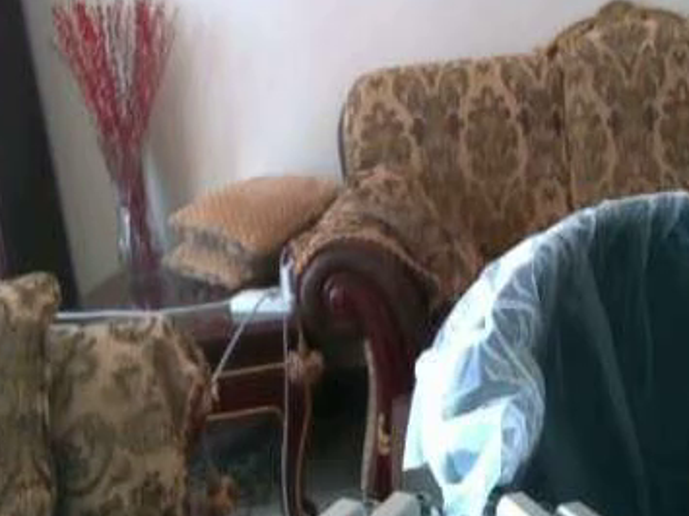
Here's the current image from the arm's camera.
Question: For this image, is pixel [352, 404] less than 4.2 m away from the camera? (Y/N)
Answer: Y.

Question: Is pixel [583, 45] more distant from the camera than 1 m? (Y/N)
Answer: Y.

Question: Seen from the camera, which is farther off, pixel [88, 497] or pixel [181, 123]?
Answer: Pixel [181, 123].

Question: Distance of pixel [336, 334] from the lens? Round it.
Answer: 1.7 m.

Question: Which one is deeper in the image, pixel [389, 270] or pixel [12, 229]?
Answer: Pixel [12, 229].

